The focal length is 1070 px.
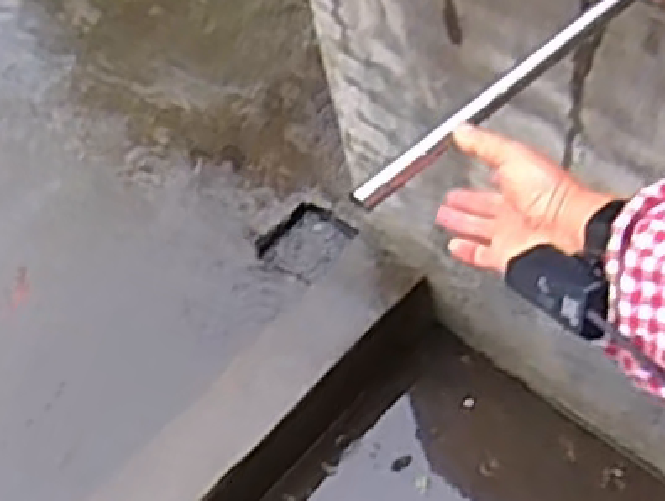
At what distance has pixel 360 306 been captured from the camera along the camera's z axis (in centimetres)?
159.3

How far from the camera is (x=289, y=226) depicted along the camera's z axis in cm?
183.9

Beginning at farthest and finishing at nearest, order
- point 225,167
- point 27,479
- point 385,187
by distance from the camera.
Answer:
point 225,167 → point 27,479 → point 385,187

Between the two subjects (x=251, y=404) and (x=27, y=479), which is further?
(x=27, y=479)

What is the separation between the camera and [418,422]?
1663 mm

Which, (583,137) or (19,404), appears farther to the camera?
(19,404)

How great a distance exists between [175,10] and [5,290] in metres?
0.65

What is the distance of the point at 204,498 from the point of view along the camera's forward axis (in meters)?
1.47

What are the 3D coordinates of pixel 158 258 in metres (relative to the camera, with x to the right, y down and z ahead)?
(-0.288, 0.014, 1.824)

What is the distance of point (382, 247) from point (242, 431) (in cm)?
34.6

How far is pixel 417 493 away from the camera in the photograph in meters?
1.53

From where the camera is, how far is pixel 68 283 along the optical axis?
1838 mm

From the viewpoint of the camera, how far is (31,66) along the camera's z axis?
2.06m

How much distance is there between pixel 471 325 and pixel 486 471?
223 mm

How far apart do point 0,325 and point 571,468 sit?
0.98 metres

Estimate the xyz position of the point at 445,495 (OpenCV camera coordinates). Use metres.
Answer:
(0.164, 0.355, 1.534)

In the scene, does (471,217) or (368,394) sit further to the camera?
(368,394)

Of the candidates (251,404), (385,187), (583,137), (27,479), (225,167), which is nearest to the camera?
(385,187)

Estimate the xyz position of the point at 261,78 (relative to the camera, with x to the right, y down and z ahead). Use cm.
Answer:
(-13.3, -32.5, 207.1)

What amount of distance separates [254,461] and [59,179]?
0.66 metres

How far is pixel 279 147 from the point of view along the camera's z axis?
6.245 feet

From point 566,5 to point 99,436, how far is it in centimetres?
111.1

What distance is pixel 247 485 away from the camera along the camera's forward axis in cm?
158.6
